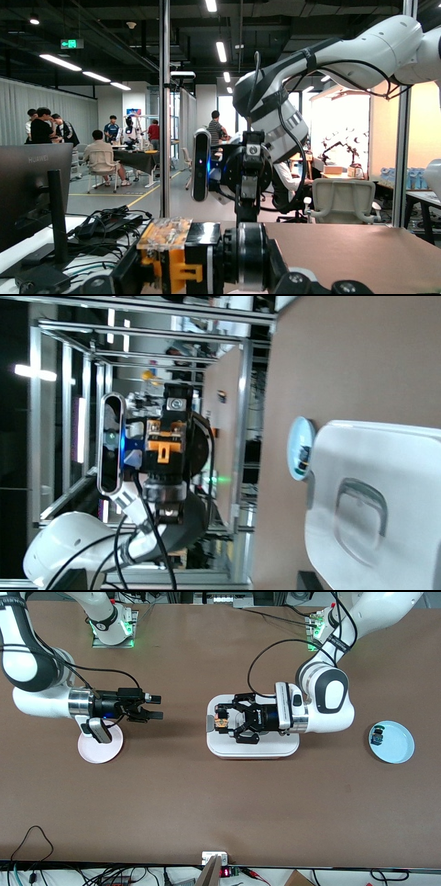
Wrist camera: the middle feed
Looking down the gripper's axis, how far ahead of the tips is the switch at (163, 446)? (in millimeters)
202

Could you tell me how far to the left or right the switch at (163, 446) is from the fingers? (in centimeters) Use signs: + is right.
-4.3

